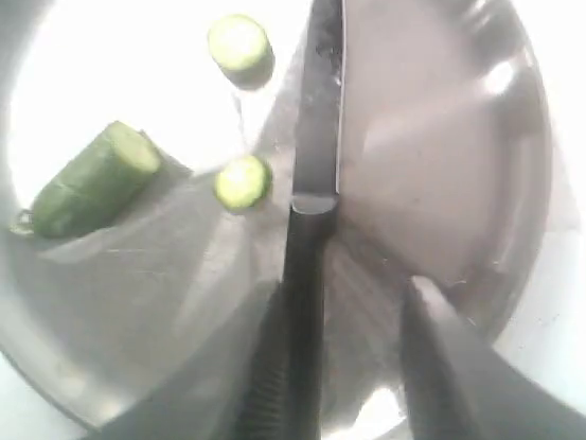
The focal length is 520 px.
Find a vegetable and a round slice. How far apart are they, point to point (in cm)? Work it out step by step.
Vegetable: pixel (98, 183), depth ~ 21.5 cm
Round slice: pixel (238, 42), depth ~ 21.9 cm
Difference in the image plane ~ 8.2 cm
Depth difference = 21.9 - 21.5 = 0.4 cm
Distance = sqrt(difference in the image plane**2 + depth difference**2) = sqrt(8.2**2 + 0.4**2) = 8.2 cm
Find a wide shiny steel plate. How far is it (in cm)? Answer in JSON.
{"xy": [107, 310], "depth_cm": 22.9}
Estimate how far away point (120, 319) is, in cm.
22.9
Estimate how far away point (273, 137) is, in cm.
23.1
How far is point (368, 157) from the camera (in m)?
0.23
